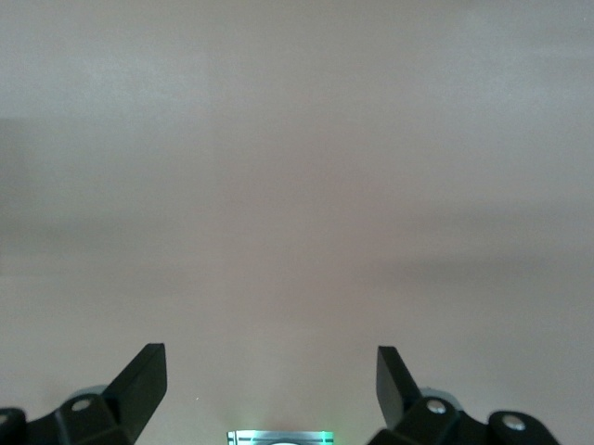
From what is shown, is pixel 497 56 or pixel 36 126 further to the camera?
pixel 36 126

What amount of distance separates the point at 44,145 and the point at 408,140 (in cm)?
54.4

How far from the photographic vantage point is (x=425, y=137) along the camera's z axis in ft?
1.70

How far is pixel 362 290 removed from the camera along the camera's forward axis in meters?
0.58

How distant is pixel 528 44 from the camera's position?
1.592ft

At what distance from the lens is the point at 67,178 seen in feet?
1.80

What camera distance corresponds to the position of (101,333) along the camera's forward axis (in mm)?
612

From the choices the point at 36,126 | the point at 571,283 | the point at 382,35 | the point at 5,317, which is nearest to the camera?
the point at 382,35

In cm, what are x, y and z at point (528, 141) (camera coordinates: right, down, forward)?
(33.2, -12.0, 51.6)

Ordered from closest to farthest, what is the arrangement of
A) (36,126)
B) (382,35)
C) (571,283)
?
(382,35)
(36,126)
(571,283)

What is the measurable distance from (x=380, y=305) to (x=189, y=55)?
476mm

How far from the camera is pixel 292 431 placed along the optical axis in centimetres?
65.2

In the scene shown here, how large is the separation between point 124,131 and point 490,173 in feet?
1.79

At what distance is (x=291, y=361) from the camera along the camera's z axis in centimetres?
61.5

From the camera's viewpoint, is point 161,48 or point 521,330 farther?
point 521,330

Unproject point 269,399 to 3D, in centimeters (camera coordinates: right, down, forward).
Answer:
(-5.3, 31.2, 63.5)

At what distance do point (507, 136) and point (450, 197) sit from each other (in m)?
0.12

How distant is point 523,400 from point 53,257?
0.83m

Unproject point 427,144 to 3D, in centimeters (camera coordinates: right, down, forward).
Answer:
(18.6, -11.6, 52.1)

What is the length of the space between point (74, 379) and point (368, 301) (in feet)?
1.77

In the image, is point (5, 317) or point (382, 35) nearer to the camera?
point (382, 35)

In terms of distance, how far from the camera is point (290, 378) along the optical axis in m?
0.62

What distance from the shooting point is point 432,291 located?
0.58 meters
